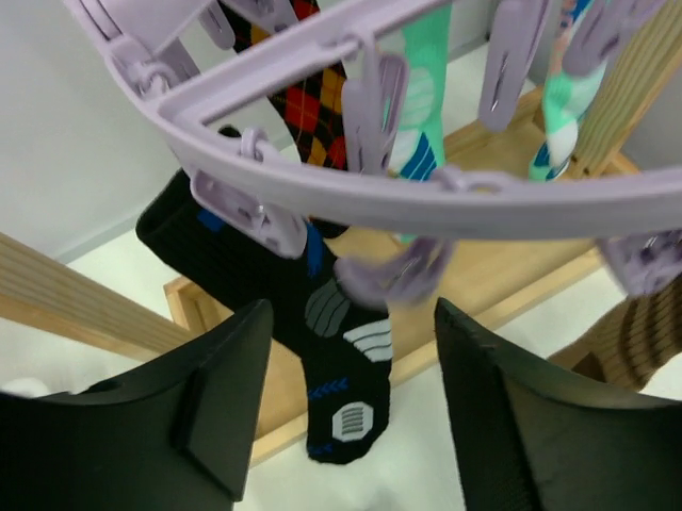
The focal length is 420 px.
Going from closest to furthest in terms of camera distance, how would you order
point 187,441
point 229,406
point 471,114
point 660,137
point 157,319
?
point 187,441 → point 229,406 → point 157,319 → point 660,137 → point 471,114

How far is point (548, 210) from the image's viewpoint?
0.314 ft

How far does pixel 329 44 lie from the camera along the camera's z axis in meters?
0.128

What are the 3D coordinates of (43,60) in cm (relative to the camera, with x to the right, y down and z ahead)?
(-30.9, -20.0, 42.0)

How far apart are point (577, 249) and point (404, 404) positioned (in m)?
0.279

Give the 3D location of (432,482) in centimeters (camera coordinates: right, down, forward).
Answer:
(8.9, 23.7, 43.1)

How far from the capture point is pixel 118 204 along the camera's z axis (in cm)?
61.1

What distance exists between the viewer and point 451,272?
518 mm

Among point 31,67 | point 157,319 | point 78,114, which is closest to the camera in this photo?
point 157,319

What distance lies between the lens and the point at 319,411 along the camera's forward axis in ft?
1.275

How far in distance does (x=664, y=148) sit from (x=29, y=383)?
0.798 metres

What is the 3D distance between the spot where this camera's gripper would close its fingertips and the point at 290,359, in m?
0.378

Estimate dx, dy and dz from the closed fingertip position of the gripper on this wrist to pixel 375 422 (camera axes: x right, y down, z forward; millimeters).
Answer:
(29, 152, 277)

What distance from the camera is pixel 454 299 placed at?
1.650 feet

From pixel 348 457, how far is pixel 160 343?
0.226 meters

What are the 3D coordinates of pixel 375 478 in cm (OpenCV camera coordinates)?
(3.1, 23.7, 44.0)

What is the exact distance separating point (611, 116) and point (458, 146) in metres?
0.174

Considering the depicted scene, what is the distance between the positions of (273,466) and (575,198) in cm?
46.4

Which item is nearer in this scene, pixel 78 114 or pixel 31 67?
pixel 31 67

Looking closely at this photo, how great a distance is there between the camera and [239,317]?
124 millimetres

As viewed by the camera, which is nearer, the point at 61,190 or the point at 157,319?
the point at 157,319

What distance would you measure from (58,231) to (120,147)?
6.82 inches

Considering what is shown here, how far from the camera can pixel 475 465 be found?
0.098 meters

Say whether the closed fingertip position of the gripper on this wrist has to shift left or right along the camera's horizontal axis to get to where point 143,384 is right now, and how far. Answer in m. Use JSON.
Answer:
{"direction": "left", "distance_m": 0.038}

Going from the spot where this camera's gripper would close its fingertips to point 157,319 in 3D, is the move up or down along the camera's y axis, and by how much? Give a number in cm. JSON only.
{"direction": "down", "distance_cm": 3.9}

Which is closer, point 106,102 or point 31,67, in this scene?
point 31,67

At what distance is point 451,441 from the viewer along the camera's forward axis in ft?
1.454
